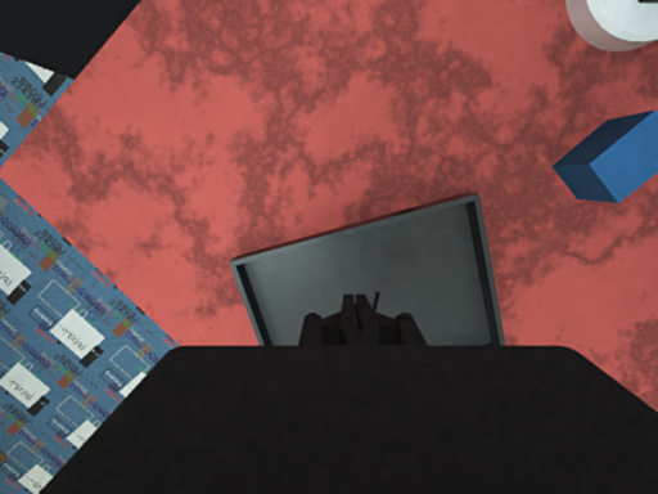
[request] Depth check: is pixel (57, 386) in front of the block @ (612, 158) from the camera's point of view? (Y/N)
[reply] N
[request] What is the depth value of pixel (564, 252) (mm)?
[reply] 259 mm.
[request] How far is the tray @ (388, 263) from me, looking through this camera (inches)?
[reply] 10.3 in, roughly.
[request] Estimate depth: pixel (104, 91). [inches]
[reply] Approximately 9.5 in.
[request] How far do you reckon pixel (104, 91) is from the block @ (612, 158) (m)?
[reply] That's roughly 0.376 m.
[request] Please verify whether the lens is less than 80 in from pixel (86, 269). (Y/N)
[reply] Y
